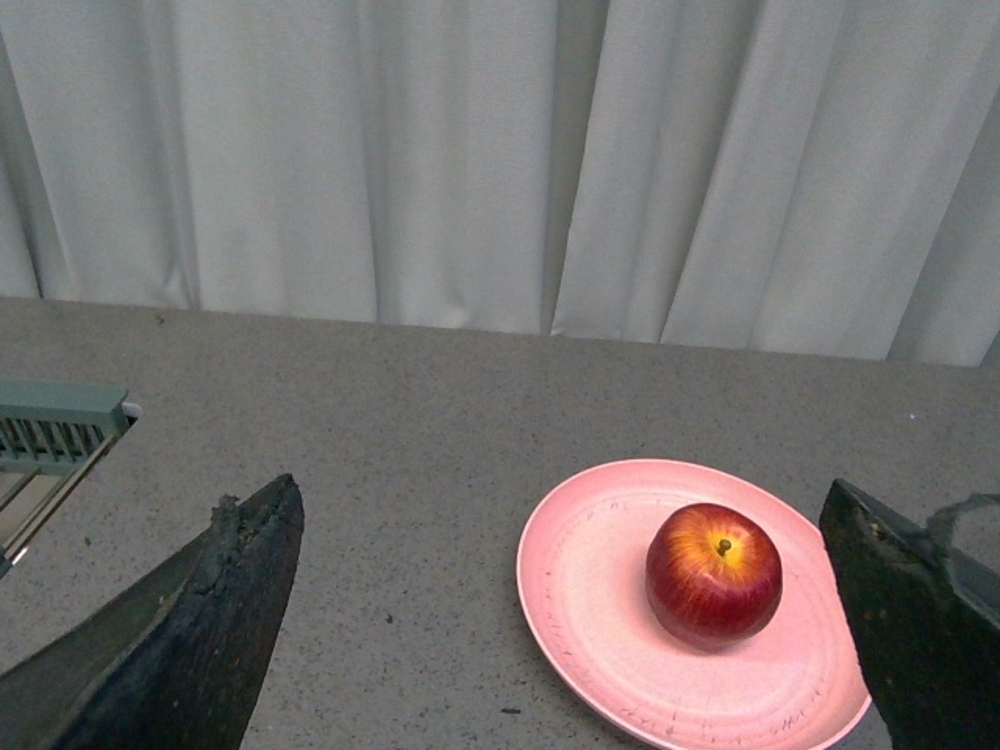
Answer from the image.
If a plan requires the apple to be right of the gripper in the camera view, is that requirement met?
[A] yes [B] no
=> A
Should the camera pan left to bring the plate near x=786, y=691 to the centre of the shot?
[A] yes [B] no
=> B
